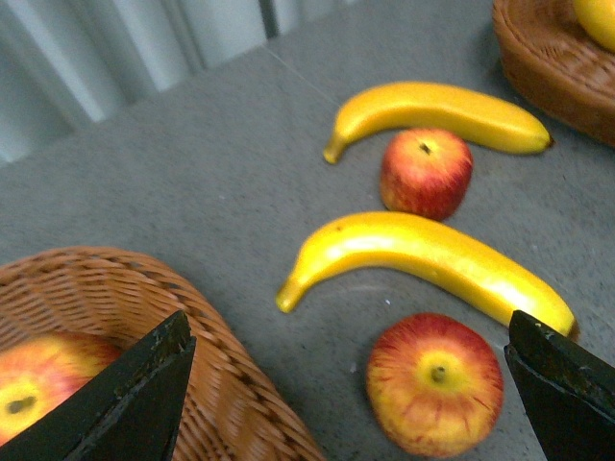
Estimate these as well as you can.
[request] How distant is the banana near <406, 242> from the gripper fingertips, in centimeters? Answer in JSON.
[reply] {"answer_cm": 17.0}
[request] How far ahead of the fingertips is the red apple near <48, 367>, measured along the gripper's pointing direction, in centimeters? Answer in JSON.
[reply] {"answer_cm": 5.4}
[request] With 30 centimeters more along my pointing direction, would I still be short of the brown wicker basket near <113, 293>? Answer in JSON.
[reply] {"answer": false}
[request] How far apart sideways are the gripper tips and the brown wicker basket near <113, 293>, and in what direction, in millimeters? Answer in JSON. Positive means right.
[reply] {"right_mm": -133}
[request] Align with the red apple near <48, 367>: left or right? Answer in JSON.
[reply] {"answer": "left"}
